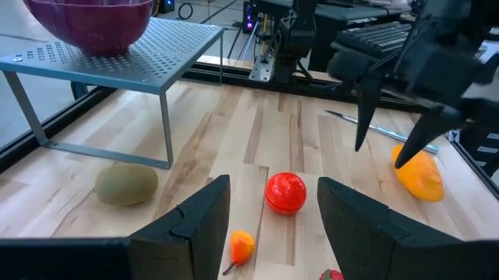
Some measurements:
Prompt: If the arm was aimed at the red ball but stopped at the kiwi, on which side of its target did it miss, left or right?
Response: left

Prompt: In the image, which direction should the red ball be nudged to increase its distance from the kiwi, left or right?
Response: right

